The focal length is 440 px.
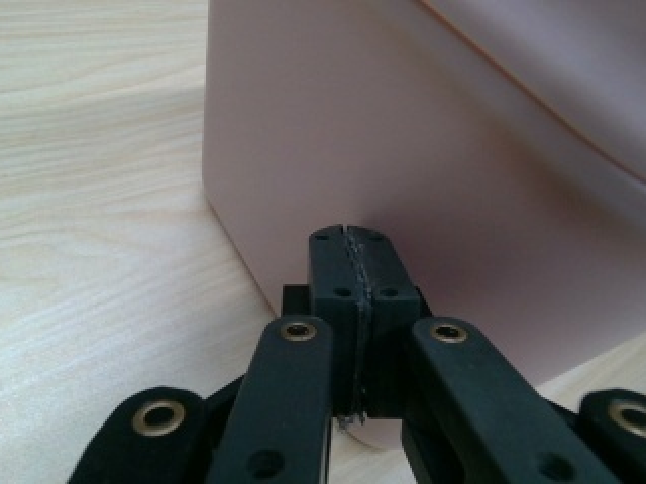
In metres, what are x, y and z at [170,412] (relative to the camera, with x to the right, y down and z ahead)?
(-0.021, 0.024, 0.060)

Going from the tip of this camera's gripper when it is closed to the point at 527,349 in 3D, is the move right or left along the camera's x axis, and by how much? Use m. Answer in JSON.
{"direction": "right", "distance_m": 0.034}

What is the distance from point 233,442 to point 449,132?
5.9 cm

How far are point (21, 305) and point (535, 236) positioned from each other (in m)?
0.163

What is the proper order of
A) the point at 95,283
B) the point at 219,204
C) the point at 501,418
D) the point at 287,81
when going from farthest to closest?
the point at 219,204, the point at 95,283, the point at 287,81, the point at 501,418

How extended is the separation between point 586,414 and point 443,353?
0.065 feet

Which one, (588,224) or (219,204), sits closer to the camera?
(588,224)

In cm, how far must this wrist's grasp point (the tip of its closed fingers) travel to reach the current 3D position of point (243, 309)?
7.3

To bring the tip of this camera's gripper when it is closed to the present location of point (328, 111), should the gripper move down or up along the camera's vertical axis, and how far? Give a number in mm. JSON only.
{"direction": "up", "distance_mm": 35}

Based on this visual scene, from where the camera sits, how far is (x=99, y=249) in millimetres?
171

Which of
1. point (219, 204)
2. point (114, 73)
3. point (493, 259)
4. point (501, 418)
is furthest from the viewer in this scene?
point (114, 73)

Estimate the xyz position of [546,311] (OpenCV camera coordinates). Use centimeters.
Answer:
(4.0, 1.3, 8.0)

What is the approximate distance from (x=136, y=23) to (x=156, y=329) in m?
0.220

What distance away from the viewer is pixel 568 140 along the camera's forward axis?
0.207 feet

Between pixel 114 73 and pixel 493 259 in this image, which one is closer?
pixel 493 259

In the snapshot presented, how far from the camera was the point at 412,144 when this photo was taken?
0.082m

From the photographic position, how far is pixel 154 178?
201 mm

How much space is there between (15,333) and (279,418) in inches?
5.23

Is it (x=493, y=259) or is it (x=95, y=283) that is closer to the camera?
(x=493, y=259)

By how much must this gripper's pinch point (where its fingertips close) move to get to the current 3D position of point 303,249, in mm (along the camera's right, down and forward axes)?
(-13, -4, 26)

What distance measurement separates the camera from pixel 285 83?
0.104 m

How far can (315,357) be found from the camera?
0.067 meters

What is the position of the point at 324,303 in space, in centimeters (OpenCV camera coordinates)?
(0.0, 1.1, 8.0)

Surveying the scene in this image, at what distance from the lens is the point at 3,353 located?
139 mm

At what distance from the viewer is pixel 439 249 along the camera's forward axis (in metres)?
0.089

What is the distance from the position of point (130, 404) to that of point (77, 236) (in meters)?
0.136

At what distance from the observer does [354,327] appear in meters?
0.081
